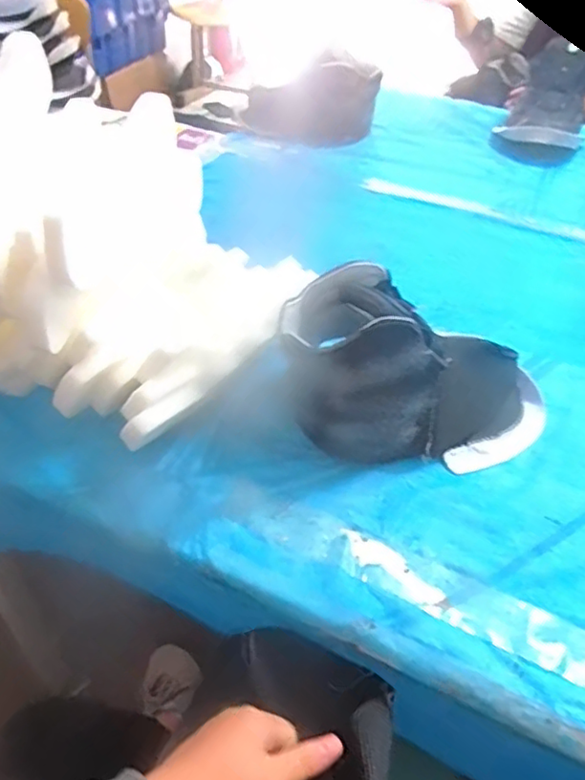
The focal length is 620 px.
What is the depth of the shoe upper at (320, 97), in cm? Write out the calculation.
Edge pixels: (247, 94), (378, 94)
Physical size: about 25.0 cm
Size in the image = 378 - 247 = 131 px
Distance = focal length * physical size / size in the image = 620 * 25.0 / 131 = 118.3 cm
